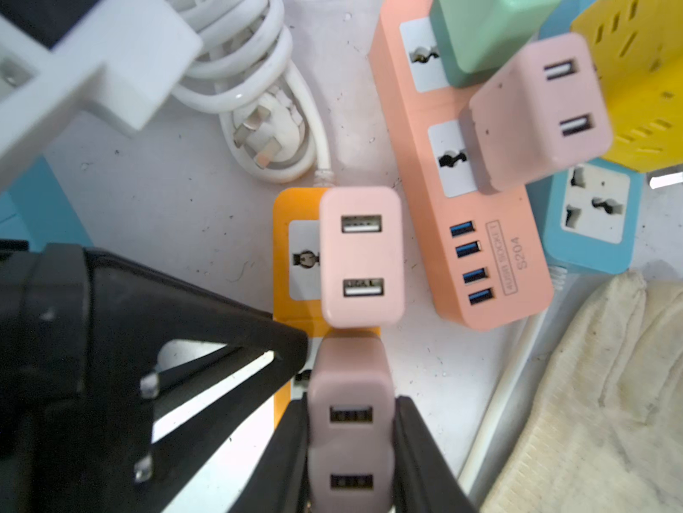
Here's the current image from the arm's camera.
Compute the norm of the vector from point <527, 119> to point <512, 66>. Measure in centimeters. ~1.8cm
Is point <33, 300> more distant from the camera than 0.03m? yes
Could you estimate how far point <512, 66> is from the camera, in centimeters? ~9.6cm
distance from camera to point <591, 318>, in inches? ~6.3in
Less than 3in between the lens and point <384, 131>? no
